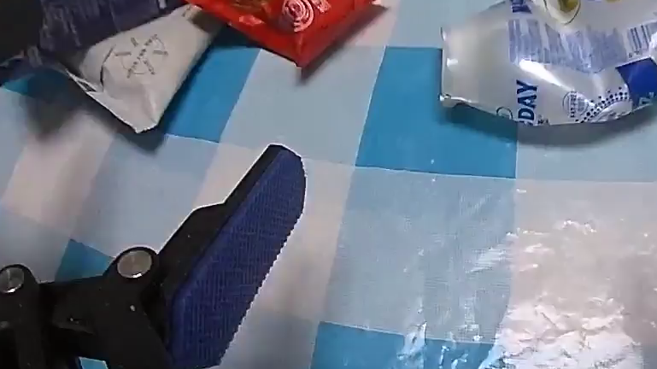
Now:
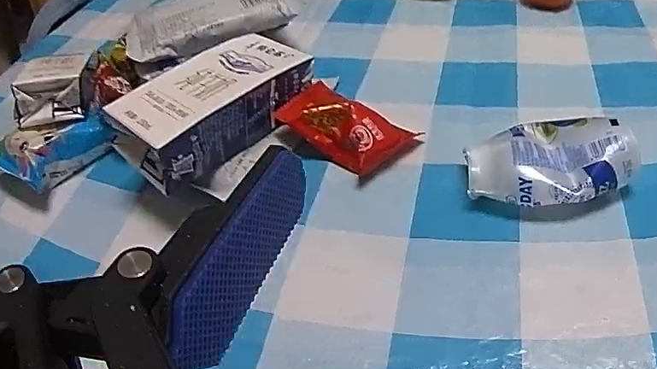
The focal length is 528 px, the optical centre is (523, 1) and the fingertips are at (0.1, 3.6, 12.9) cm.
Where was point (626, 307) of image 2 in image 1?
out of view
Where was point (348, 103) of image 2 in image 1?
out of view
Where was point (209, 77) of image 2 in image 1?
out of view
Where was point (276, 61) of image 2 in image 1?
out of view
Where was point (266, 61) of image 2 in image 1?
out of view
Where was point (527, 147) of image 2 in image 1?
[533, 30]
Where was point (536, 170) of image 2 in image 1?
[544, 68]
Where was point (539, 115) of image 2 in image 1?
out of view
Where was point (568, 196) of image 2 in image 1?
[591, 113]
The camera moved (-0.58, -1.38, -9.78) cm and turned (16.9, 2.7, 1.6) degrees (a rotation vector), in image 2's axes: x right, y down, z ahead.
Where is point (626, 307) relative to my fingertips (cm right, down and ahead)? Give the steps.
Same point in image 1: out of view, so can't triangulate
Estimated depth: about 20.5 cm
Right of the camera: about 4.6 cm
Down from the camera: about 13.8 cm
From the fingertips = (right, down, depth) - fingertips = (4.6, 13.8, 20.5) - (0.1, 3.6, 12.9) = (4.5, 10.2, 7.6) cm
Would the fingertips close on that exact spot? no
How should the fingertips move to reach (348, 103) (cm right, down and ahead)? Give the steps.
Same point in image 1: out of view, so can't triangulate
Estimated depth: about 29.0 cm
Right of the camera: about -10.2 cm
Down from the camera: about 5.9 cm
From the fingertips = (right, down, depth) - fingertips = (-10.2, 5.9, 29.0) - (0.1, 3.6, 12.9) = (-10.3, 2.3, 16.1) cm
Would the fingertips close on that exact spot? no
